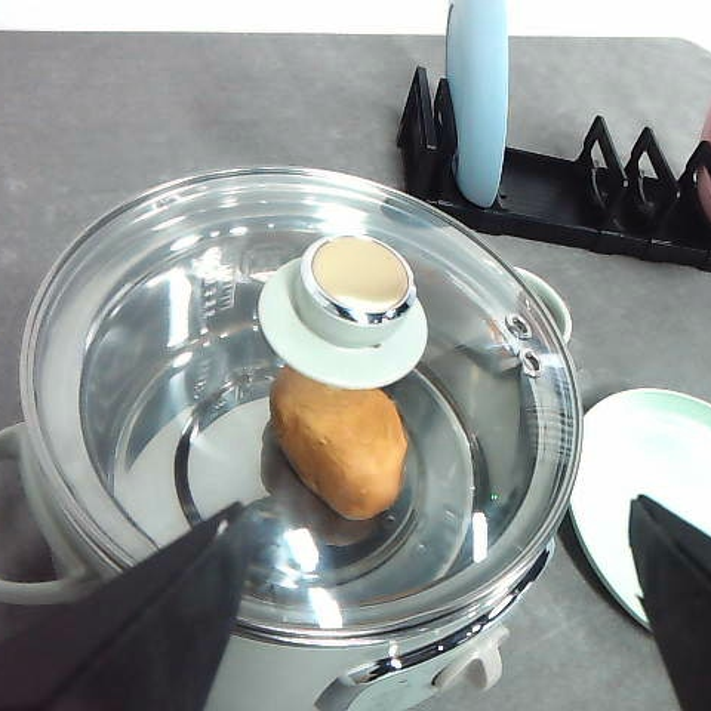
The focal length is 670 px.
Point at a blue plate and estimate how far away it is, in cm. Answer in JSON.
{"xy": [476, 97], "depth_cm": 48.8}
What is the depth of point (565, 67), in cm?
89.3
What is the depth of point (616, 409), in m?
0.517
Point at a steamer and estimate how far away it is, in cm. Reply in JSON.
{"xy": [298, 670], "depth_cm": 23.9}
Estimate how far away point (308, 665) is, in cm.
23.6
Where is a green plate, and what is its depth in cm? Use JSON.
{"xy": [698, 491], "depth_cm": 51.1}
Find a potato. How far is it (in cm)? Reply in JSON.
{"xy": [344, 446], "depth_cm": 32.6}
